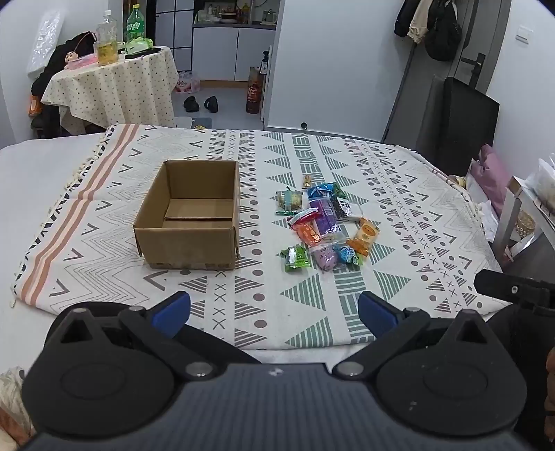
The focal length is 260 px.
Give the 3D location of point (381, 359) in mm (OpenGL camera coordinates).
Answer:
(30, -37, -63)

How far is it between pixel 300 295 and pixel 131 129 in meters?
0.775

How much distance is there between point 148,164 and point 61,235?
31.4 centimetres

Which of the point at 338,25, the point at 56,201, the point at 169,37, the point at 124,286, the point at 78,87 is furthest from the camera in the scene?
the point at 169,37

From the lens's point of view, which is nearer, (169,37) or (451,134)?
(451,134)

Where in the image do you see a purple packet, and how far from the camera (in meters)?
(324, 217), 0.523 meters

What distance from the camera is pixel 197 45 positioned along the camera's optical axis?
7.014ft

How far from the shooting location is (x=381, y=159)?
782 millimetres

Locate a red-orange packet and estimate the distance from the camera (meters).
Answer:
[307,231], 0.488 meters

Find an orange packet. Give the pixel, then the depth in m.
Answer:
[364,236], 0.484 m

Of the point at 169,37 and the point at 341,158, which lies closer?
the point at 341,158

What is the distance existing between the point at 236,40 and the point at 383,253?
2709mm

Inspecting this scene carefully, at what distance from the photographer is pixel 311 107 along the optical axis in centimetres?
166.3

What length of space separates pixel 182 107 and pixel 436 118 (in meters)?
2.044

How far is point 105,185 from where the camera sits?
566mm

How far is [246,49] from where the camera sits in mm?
2239

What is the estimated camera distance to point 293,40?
51.00 inches

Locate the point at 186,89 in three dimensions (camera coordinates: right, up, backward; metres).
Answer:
(-0.916, 1.469, -2.292)

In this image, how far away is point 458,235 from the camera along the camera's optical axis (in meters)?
0.559

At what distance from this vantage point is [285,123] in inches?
68.98

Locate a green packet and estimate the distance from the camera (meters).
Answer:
[296,258], 0.431 meters
